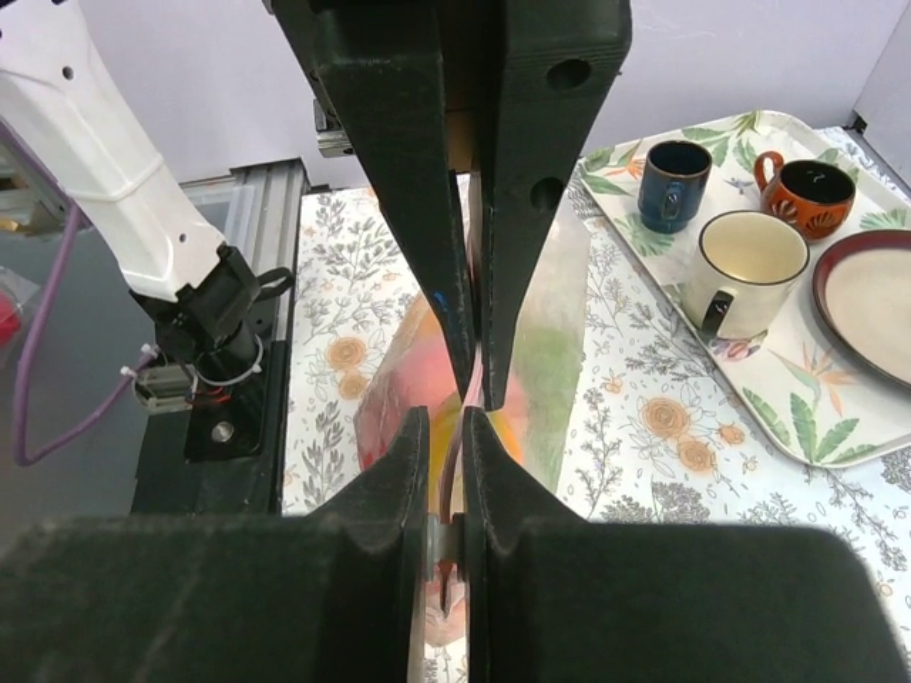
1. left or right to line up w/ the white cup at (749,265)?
I'm going with right.
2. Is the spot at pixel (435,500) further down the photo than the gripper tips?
Yes.
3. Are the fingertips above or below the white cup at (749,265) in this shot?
In the shot, the fingertips are below the white cup at (749,265).
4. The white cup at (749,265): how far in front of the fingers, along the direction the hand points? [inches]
Roughly 11.5 inches.
